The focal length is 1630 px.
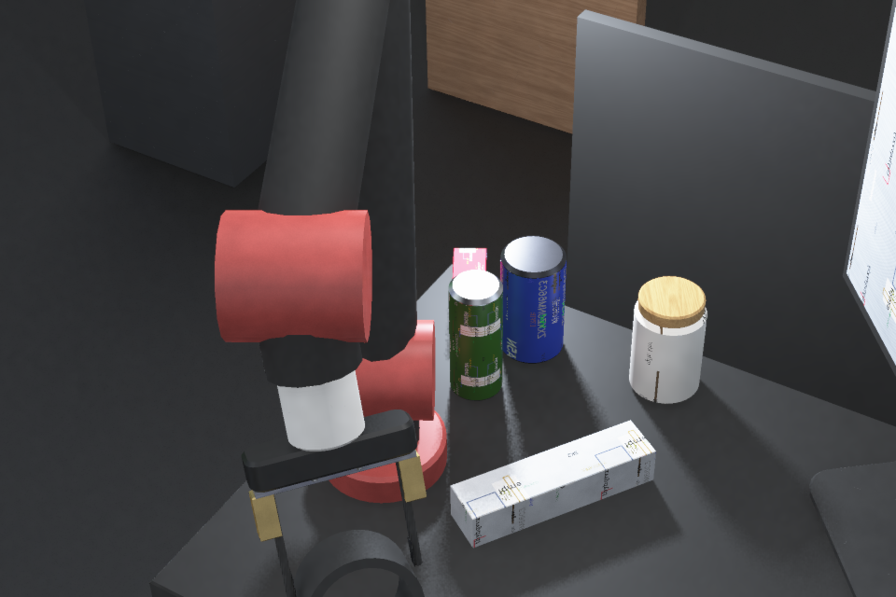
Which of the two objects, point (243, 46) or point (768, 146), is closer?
point (768, 146)

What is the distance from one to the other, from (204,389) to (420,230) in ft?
1.80

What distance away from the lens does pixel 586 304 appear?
2184 millimetres

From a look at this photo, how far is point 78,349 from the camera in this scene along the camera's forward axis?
277.6cm

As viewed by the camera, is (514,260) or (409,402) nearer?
(409,402)

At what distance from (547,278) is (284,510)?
13.50 inches

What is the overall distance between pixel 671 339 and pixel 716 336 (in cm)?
53.8

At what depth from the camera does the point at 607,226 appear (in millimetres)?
2084

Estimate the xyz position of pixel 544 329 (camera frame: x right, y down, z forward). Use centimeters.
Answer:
(9.8, 3.2, 165.0)

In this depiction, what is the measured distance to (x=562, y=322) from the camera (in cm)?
166.7

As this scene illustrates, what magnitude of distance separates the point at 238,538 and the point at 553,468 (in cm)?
29.8

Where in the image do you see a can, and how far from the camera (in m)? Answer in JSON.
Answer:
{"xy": [476, 335], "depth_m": 1.579}

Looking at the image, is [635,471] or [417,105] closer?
[635,471]

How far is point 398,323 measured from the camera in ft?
4.75

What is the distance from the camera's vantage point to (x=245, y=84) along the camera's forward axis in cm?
303.8

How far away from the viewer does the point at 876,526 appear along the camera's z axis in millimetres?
1492

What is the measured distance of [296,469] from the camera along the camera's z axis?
1.18 metres

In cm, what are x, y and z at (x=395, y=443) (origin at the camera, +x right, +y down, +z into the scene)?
(-3.9, 10.6, 119.2)
